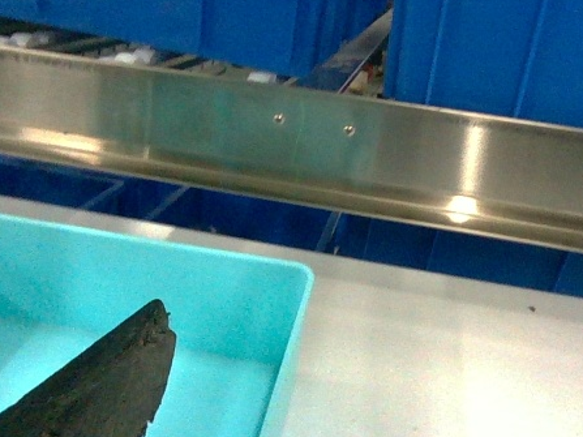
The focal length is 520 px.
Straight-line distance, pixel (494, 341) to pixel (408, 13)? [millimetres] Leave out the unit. 276
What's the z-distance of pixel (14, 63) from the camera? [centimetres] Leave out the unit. 45.6
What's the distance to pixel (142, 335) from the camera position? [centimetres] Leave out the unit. 9.0
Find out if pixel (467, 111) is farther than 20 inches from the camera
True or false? false
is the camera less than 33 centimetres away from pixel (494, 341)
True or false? false
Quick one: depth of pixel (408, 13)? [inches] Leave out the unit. 14.6
